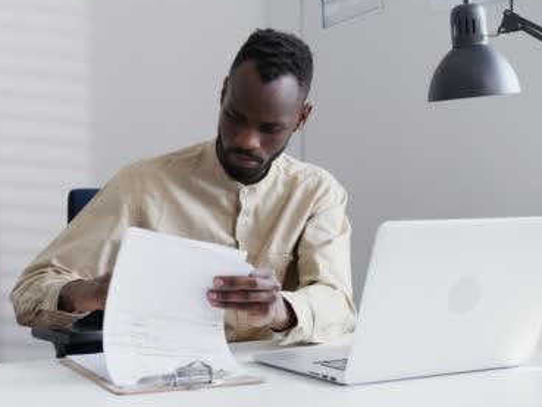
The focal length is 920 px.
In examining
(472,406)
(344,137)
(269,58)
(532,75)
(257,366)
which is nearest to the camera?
(472,406)

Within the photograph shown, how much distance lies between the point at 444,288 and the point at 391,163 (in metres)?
1.51

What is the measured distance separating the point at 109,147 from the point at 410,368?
1845 mm

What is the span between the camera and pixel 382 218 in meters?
2.76

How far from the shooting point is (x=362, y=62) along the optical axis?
2823 millimetres

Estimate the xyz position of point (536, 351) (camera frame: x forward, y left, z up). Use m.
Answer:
(1.51, -0.43, -0.24)

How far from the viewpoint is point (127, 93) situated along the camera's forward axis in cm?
293

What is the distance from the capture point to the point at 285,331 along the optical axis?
4.84 feet

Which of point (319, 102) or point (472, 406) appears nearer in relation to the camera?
point (472, 406)

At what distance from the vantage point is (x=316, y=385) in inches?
47.8

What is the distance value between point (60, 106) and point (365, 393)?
74.3 inches

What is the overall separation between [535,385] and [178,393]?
0.48m

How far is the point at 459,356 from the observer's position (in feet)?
4.24

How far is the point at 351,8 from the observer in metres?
2.85

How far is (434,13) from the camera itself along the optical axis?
2533mm

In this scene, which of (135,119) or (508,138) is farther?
(135,119)

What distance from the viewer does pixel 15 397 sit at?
110 cm

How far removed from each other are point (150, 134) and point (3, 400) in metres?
1.97

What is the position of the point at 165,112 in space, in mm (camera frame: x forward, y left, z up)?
(3026, 349, 301)

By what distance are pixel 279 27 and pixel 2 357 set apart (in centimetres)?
144

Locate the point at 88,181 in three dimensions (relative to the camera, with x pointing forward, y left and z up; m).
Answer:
(2.88, 0.58, 0.07)

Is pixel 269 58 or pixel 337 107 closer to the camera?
pixel 269 58

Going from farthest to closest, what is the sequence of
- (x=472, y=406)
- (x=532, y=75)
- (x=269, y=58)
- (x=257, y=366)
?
(x=532, y=75), (x=269, y=58), (x=257, y=366), (x=472, y=406)
